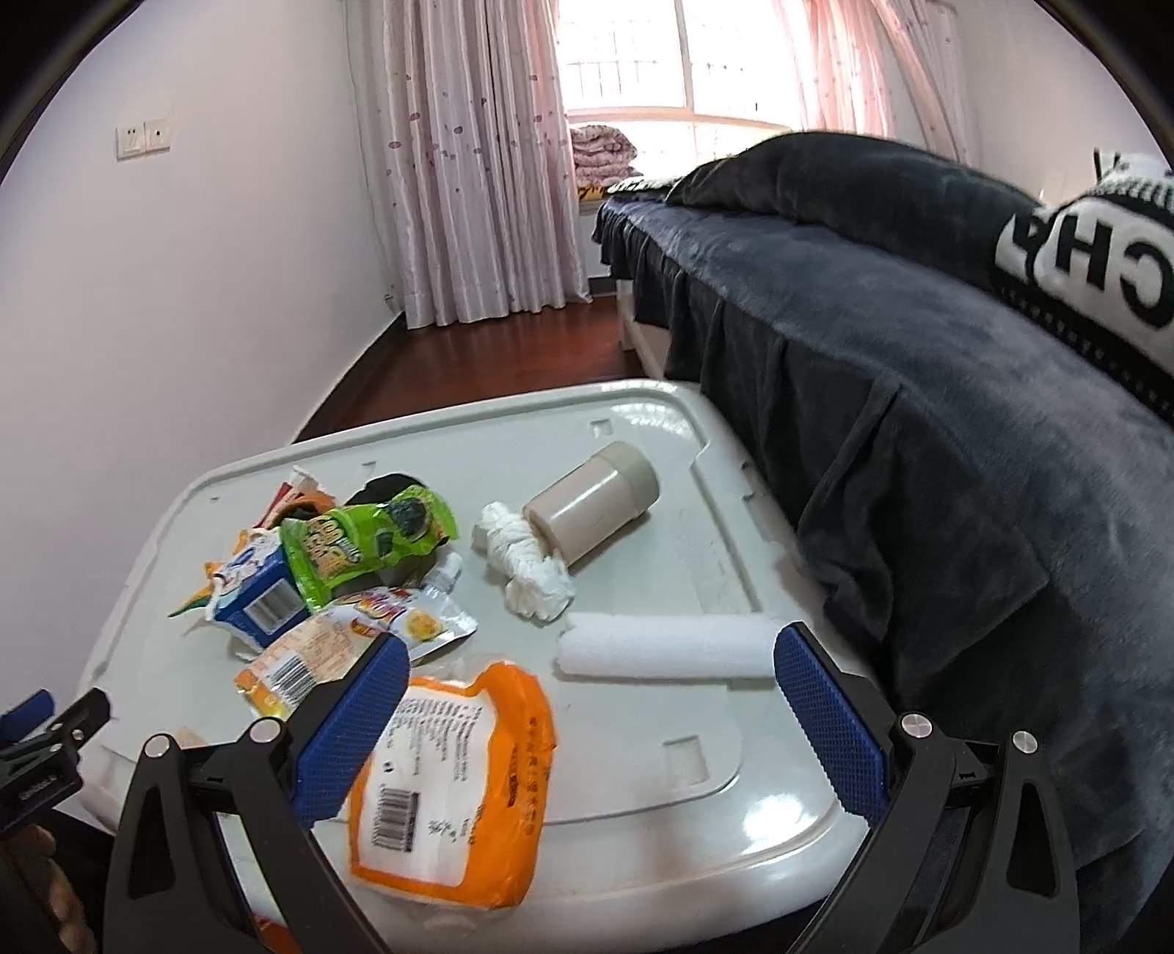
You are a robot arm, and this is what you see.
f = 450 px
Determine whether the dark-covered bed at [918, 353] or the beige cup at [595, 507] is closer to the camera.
the dark-covered bed
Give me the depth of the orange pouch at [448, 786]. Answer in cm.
roughly 15.1 cm
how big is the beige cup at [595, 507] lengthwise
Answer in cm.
roughly 8.2 cm
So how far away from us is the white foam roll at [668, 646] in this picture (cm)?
roughly 21.4 cm
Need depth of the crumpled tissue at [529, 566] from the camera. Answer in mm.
roughly 250 mm
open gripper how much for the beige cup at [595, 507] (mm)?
roughly 47 mm
